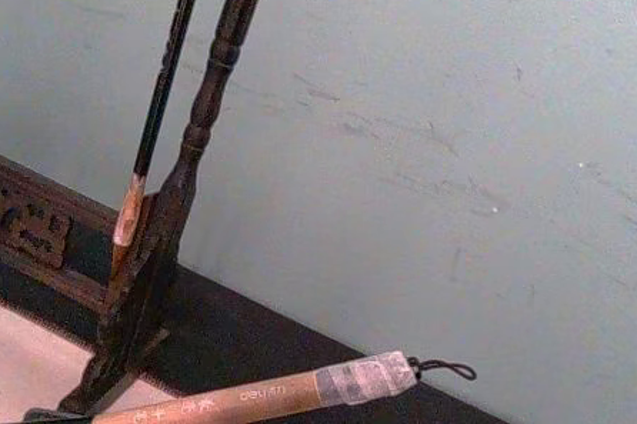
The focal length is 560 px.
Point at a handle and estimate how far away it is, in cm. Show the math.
Location: (377, 376)
Edges: (248, 384), (256, 420)
Span in the image = √((256 - 248)² + (420 - 384)²) = 37 px
Physical span ≈ 1.3 cm
Distance = focal length · physical span / span in the image = 560 · 1.3 / 37 = 19.7 cm
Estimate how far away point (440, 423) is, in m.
0.419
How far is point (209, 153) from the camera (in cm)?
45.5
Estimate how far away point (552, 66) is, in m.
0.367
